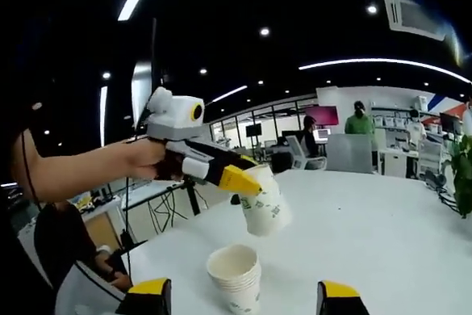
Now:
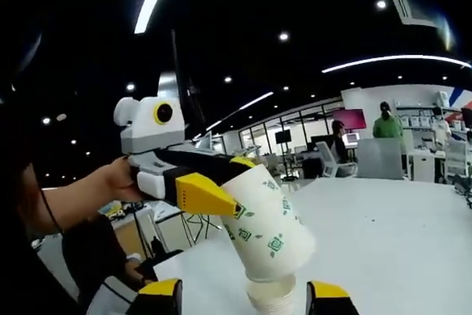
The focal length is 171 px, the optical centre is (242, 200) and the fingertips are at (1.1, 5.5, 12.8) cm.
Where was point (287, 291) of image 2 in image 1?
[248, 267]
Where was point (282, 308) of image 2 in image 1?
[246, 288]
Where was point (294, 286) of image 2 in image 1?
[255, 262]
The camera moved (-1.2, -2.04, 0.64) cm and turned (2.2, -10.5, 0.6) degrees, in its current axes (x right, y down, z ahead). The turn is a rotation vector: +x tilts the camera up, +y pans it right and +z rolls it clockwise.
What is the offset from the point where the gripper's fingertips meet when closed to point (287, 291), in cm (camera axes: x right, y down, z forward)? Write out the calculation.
In image 1: (248, 267)
Lens distortion: too large to triangulate
Estimated depth ~ 19.8 cm
Right of the camera ~ 6.0 cm
Down from the camera ~ 12.1 cm
From the fingertips = (right, down, depth) - fingertips = (6.0, 12.1, 19.8) - (1.1, 5.5, 12.8) = (4.9, 6.6, 7.0) cm
Between the fingers? no
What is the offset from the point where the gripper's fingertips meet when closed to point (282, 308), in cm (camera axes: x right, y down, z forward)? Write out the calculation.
In image 1: (246, 288)
Lens distortion: too large to triangulate
Estimated depth ~ 19.2 cm
Right of the camera ~ 5.4 cm
Down from the camera ~ 14.7 cm
From the fingertips = (right, down, depth) - fingertips = (5.4, 14.7, 19.2) - (1.1, 5.5, 12.8) = (4.3, 9.2, 6.4) cm
Between the fingers? no
